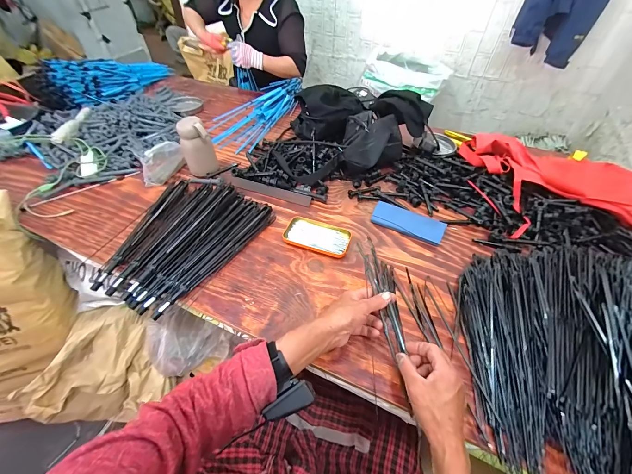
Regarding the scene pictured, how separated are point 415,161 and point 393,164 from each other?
6.4 centimetres

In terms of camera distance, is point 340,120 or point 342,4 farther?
point 342,4

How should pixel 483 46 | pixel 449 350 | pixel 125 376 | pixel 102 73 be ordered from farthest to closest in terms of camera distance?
pixel 483 46, pixel 102 73, pixel 125 376, pixel 449 350

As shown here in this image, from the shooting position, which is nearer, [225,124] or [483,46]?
[225,124]

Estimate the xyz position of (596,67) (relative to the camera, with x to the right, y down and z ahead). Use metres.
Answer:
(1.223, -0.739, 1.197)

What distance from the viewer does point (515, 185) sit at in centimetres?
63.7

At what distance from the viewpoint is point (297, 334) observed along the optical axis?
399 millimetres

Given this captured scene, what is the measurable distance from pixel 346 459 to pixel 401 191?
62.4 centimetres

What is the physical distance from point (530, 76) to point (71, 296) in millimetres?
2064

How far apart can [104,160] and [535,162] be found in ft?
3.80

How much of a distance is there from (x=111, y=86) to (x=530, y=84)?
1869 mm

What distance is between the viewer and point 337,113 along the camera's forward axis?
0.81 meters

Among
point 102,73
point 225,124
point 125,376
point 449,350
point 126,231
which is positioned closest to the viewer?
point 449,350

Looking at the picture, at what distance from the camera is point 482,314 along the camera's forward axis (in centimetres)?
47.4

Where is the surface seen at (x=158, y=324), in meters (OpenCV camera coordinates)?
(-0.430, 0.239, 0.752)

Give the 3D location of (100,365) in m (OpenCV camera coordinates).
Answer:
(-0.566, 0.337, 0.720)

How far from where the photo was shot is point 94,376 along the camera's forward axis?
0.71m

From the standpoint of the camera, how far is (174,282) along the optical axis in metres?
0.53

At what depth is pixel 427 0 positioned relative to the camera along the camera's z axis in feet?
4.36

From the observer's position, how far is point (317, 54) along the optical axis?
166.1cm

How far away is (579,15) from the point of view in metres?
1.04

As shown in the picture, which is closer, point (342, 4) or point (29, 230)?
point (29, 230)

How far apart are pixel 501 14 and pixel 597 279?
1.37 m
